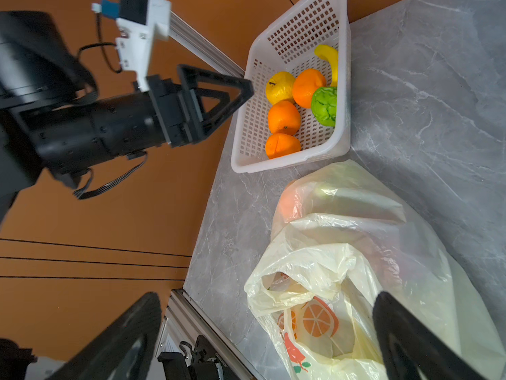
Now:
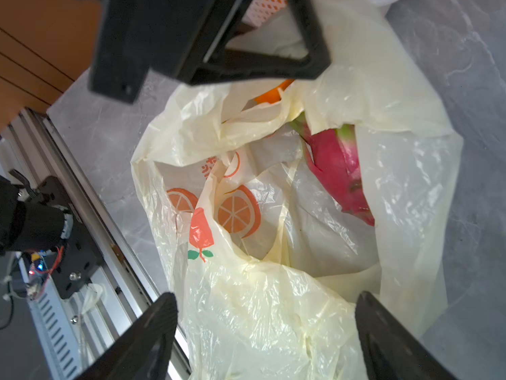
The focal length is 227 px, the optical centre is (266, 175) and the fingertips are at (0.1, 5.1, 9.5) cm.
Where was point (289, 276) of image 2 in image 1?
[363, 367]
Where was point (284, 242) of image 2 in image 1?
[359, 333]
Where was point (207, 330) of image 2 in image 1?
out of view
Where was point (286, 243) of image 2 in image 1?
[361, 333]
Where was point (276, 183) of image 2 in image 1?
[335, 283]
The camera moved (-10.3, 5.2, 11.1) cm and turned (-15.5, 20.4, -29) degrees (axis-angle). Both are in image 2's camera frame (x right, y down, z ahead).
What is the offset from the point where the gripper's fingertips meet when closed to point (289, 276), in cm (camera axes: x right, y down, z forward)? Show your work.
In image 1: (363, 367)
Lens distortion: small, but non-square pixels can throw off triangulation
Estimated depth ≈ 19.0 cm
Right of the camera ≈ 1.9 cm
Down from the camera ≈ 7.9 cm
From the fingertips = (right, down, depth) − fingertips = (1.9, 7.9, 19.0) − (0.1, 5.1, 9.5) = (1.8, 2.8, 9.5) cm
If I closed now, would that point be between the fingertips? no
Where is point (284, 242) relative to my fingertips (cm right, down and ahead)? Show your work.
In image 1: (359, 333)
Lens distortion: small, but non-square pixels can throw off triangulation
Estimated depth ≈ 26.0 cm
Right of the camera ≈ 2.1 cm
Down from the camera ≈ 7.2 cm
From the fingertips = (right, down, depth) − fingertips = (2.1, 7.2, 26.0) − (0.1, 5.1, 9.5) = (2.0, 2.1, 16.5) cm
If I closed now, would that point be between the fingertips? no
